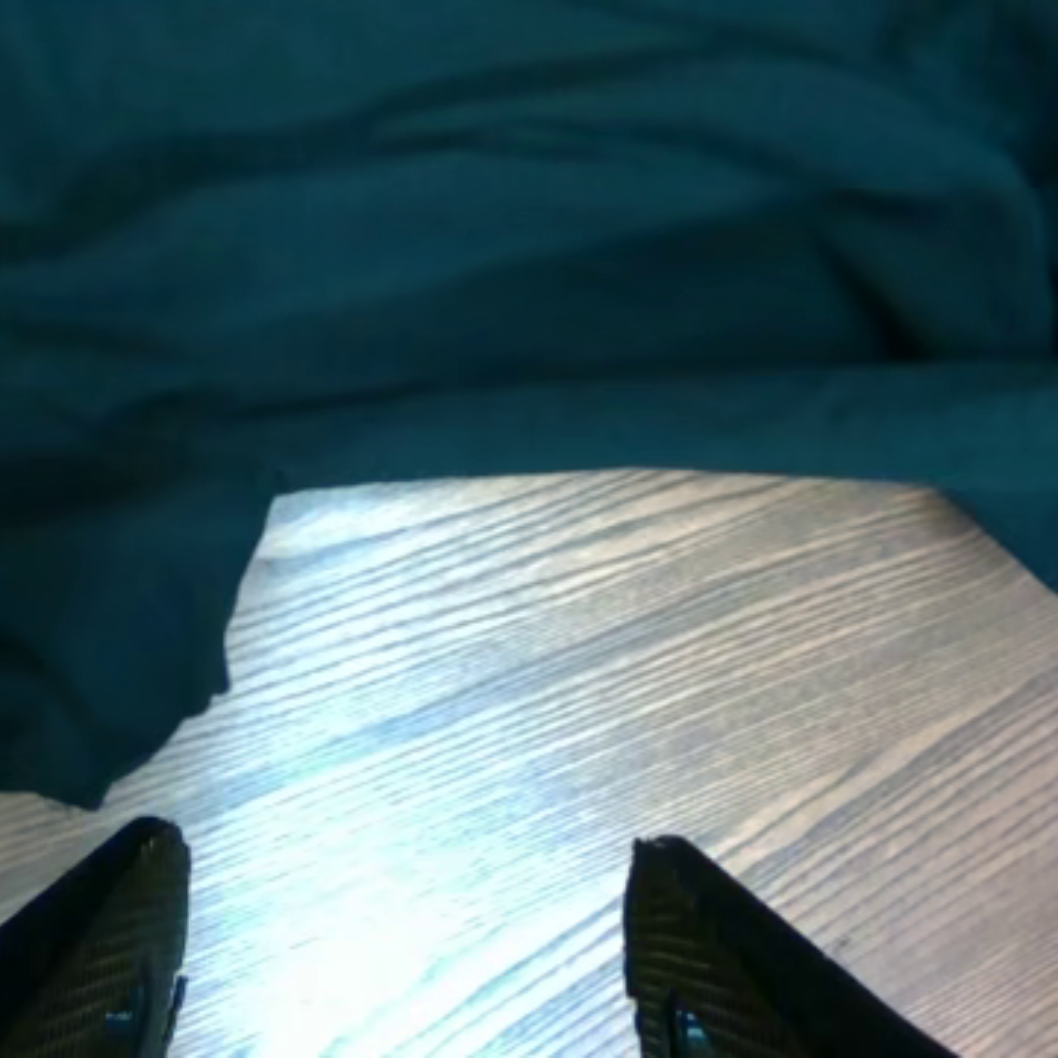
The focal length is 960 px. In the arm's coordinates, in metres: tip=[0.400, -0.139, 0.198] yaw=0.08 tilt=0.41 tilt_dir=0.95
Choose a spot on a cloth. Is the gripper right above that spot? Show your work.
Cloth: pixel (207, 254)
Spot straight below the gripper: (230, 551)
Gap right in the picture ≈ -0.005 m
Gap up in the picture ≈ 0.086 m
Picture right, in the arm's axes = (cos(yaw), sin(yaw)) = (cos(0.08), sin(0.08)) = (0.997, 0.080)
Picture up, in the arm's axes = (-sin(yaw), cos(yaw)) = (-0.080, 0.997)
Move = gap right × picture right + gap up × picture up = -0.005 × (0.997, 0.080) + 0.086 × (-0.080, 0.997) = (-0.012, 0.085) m
New position = tip + move = (0.400, -0.139) + (-0.012, 0.085) = (0.388, -0.054) m
Length of the move = √((-0.012)² + 0.085²) = 0.086 m
Lined up (within 0.02 m)? 0.086 ≥ 0.02, so no
